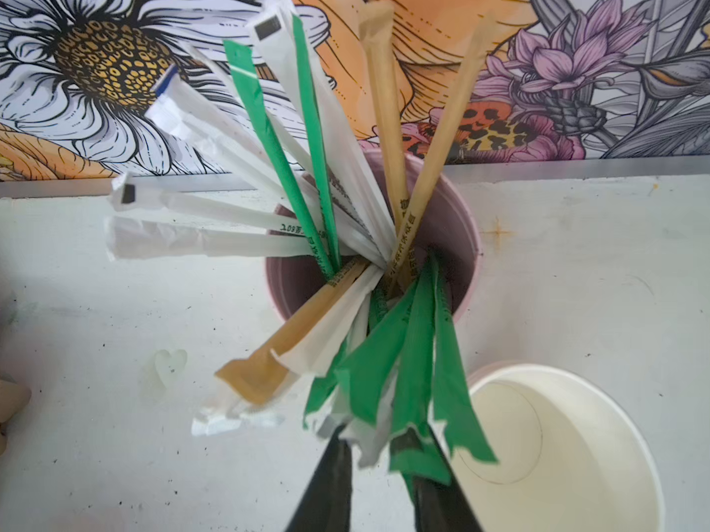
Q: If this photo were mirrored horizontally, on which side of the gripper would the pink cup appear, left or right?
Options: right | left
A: right
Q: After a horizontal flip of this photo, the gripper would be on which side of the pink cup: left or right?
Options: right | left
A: left
